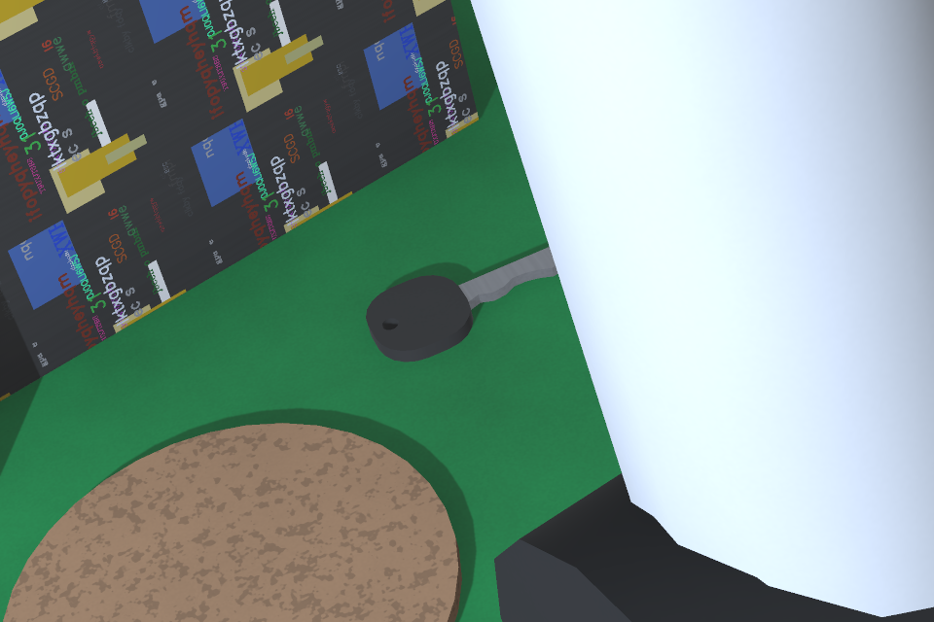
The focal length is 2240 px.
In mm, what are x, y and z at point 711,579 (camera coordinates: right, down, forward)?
(29, 32, 270)

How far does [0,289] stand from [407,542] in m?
0.12

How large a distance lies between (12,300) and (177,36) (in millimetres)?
74

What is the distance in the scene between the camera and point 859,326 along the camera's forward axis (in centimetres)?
24.5

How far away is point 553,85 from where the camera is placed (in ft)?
0.78

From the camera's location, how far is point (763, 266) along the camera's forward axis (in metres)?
0.24

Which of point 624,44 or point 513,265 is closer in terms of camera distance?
point 624,44

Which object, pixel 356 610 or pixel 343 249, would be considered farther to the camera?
pixel 343 249

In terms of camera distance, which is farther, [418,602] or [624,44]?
[418,602]

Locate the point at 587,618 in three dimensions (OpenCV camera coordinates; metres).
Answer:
(0.015, 0.039, 0.283)

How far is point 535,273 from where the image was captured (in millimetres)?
539

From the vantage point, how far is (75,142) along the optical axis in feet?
1.70

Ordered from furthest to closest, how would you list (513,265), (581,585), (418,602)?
(513,265) > (418,602) > (581,585)

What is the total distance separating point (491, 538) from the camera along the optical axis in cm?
48.3

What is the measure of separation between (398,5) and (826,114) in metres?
0.33

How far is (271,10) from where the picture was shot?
533mm

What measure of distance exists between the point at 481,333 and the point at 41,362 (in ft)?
0.35

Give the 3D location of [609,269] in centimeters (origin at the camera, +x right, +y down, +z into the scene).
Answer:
(1.6, -0.5, 25.0)

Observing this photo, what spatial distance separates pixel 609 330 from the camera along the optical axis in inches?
10.15

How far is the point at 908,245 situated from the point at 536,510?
0.830ft

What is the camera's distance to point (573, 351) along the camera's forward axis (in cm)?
52.1

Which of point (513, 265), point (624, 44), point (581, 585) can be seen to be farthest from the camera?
point (513, 265)

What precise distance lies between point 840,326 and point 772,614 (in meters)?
0.04
